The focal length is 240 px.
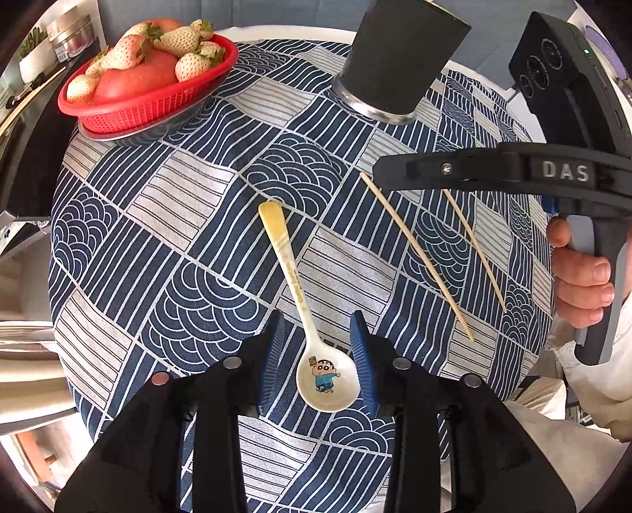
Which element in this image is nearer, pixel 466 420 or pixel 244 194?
pixel 466 420

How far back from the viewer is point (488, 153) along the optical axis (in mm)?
72

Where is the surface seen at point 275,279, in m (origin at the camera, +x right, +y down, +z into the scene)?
(-0.027, 0.016, 0.165)

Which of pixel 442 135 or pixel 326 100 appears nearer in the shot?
pixel 326 100

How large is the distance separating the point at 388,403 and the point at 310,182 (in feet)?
0.566

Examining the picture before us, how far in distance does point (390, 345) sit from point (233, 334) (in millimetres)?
102

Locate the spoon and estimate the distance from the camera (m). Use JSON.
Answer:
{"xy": [311, 323], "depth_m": 0.158}

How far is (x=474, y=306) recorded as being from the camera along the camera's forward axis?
0.200 meters

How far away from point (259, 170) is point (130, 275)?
13.2 centimetres

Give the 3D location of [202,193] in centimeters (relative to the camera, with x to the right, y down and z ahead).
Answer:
(-8.8, -5.0, 17.2)

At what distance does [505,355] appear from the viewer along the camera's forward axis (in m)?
0.194

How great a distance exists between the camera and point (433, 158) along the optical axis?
0.099 meters

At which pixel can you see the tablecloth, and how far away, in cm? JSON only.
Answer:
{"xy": [158, 205], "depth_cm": 15.8}

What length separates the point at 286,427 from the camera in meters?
0.135

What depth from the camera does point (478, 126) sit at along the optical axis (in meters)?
0.322

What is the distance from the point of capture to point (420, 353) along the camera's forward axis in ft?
0.566

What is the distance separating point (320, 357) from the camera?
0.150 metres

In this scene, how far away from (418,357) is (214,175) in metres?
0.220

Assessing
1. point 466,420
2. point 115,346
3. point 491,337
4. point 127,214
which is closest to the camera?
point 466,420
